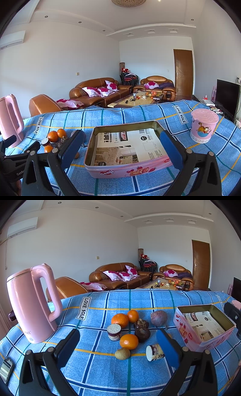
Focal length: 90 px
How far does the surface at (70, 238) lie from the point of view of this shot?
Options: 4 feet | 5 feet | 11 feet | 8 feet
5 feet

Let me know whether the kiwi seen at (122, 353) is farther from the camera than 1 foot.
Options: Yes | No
No

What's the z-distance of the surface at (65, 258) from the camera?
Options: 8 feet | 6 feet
6 feet

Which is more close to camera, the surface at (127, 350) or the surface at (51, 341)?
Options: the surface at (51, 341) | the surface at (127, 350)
the surface at (127, 350)

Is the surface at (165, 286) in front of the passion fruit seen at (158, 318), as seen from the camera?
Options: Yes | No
No

